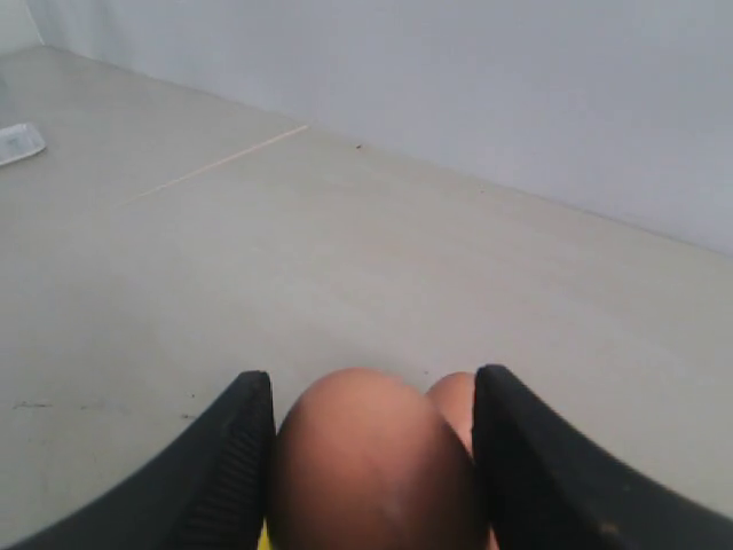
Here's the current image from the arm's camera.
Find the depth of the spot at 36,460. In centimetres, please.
That's 34.5 centimetres.
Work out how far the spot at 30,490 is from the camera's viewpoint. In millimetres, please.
The depth is 326 millimetres.
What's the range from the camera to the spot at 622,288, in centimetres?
Somewhere near 39.8 centimetres.
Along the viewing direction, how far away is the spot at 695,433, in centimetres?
It's roughly 29.5 centimetres from the lens.
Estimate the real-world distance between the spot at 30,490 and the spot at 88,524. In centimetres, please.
Somewhere around 32.1 centimetres.
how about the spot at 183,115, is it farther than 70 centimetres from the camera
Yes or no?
Yes
